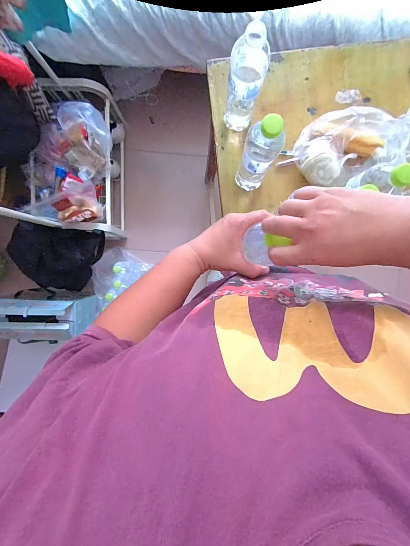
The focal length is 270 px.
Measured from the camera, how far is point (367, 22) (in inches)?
35.13

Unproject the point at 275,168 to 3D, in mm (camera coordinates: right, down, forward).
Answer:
(161, -238, 612)

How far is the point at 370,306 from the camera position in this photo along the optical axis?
0.864 ft

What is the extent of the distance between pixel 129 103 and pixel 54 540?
1645 mm

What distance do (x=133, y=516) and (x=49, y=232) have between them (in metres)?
1.162

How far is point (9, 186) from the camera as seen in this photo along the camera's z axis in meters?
1.299

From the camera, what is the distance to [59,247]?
3.792 feet

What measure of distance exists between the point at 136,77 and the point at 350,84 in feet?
3.654

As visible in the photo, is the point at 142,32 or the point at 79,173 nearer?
the point at 142,32

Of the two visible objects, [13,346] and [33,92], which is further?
[13,346]

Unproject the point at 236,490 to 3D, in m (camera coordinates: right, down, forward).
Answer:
(0.017, 0.118, 0.145)

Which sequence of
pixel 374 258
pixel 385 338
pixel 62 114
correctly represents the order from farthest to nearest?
pixel 62 114 → pixel 374 258 → pixel 385 338

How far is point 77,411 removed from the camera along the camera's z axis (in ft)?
0.653

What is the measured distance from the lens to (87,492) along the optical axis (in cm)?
14.8

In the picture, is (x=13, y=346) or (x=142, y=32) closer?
(x=142, y=32)

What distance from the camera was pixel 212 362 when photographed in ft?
0.726

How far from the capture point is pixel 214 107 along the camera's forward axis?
2.024ft

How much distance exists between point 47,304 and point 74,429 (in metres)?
1.092

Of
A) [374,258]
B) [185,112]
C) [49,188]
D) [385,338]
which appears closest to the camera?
[385,338]

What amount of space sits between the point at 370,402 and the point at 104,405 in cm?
19.1

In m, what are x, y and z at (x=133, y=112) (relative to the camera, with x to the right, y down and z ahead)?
(-0.376, -0.847, 1.424)

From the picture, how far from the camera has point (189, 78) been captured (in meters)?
1.349

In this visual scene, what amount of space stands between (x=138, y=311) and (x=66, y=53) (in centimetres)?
113.6
